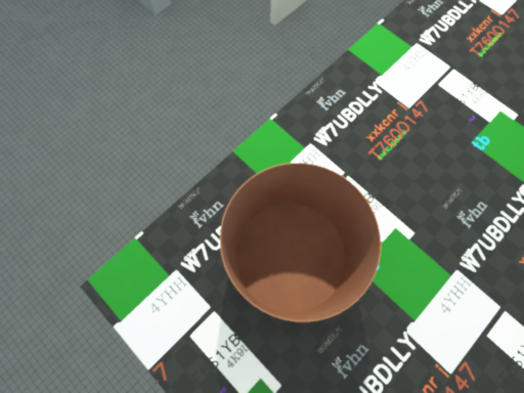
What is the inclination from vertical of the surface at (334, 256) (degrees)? 90
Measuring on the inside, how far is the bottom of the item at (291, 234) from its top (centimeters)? 11.3
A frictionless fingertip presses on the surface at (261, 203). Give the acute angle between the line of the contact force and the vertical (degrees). 84
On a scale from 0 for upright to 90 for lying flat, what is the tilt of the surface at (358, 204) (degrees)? 0
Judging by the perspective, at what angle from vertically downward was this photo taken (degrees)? 18
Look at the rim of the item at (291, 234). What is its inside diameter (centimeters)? 14.5
